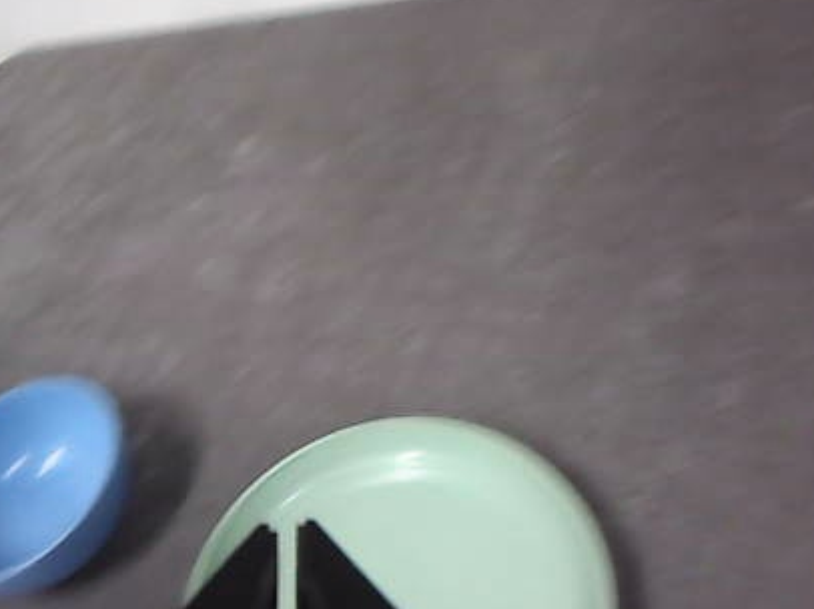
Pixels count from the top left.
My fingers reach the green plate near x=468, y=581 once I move 86 millimetres to the right, 188 millimetres down and 247 millimetres forward.
